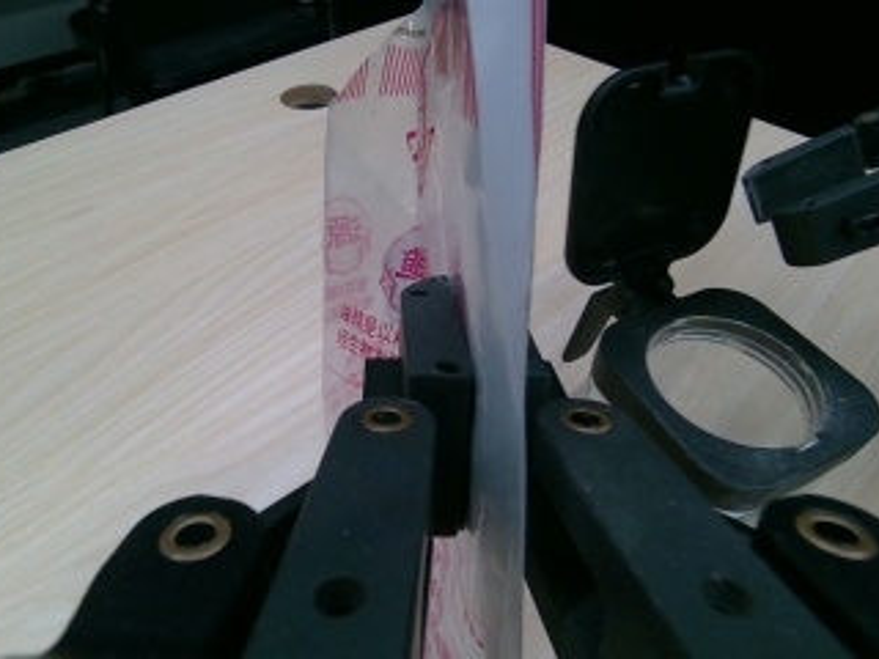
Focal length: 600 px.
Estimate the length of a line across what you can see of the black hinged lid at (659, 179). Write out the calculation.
Real size ~ 7.5 cm
Edge pixels: (650, 276), (670, 71)
Size in pixels = sqrt((670 - 650)**2 + (276 - 71)**2) = 206 px
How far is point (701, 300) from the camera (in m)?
0.225
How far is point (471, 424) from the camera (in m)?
0.084
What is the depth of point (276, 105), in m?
0.504
